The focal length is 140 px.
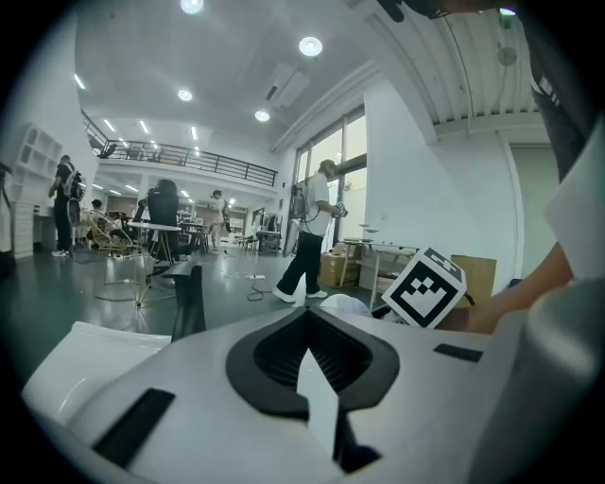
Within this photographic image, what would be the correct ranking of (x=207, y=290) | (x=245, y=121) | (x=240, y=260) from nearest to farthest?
(x=207, y=290), (x=240, y=260), (x=245, y=121)

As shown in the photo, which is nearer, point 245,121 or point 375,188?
point 375,188

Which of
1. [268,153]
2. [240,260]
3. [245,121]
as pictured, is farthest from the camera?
[268,153]

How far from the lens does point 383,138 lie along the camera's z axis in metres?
2.166

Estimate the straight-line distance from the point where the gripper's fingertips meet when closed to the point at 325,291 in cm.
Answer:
188.6

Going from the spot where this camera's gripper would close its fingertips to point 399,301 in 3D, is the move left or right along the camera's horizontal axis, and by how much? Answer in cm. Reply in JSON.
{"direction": "right", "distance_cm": 9.1}

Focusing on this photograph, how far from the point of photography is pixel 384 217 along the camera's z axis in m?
2.196

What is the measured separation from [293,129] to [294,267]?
5093 mm

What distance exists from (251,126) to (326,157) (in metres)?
3.515

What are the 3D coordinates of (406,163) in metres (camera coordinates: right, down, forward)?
(1.646, -1.226, 1.841)

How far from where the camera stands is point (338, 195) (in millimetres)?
3435

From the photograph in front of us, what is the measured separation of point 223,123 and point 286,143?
8.910ft

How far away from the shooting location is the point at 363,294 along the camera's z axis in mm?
1834

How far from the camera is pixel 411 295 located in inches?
4.68

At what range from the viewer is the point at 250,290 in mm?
1579

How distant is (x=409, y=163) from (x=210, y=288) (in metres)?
3.297

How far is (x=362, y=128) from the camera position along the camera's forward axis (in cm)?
293.1

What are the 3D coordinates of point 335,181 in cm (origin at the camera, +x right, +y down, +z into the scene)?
(82.0, -155.9, 361.6)

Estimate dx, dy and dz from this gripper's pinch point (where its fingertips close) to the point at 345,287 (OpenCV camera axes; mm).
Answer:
(617, 690, 1953)

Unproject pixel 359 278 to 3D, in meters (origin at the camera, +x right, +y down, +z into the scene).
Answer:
(0.915, 0.652, 2.233)

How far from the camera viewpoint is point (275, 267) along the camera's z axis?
9.601ft

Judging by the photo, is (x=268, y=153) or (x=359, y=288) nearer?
(x=359, y=288)

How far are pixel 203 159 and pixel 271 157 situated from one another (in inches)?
112.40

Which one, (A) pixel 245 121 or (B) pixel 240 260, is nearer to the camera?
(B) pixel 240 260

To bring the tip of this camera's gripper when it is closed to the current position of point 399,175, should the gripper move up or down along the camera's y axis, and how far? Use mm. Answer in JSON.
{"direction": "up", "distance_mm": 1097}

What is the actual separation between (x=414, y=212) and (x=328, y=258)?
1.481 meters

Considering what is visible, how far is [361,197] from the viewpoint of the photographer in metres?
2.926
